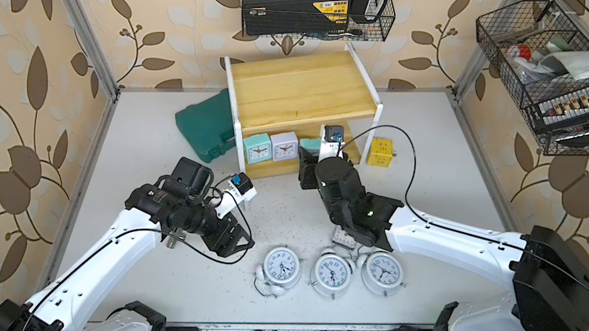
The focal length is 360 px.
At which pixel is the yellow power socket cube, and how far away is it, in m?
(381, 153), 1.002 m
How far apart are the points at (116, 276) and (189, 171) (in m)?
0.205
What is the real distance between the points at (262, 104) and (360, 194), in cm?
26.5
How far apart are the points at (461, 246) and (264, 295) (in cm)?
46.1
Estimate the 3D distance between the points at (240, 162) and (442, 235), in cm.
40.3
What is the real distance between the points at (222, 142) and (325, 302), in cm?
48.4
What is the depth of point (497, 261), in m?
0.457
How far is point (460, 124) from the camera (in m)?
1.164
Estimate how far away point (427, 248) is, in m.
0.534
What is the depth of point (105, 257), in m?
0.480
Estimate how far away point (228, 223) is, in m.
0.671
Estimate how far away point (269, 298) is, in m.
0.801
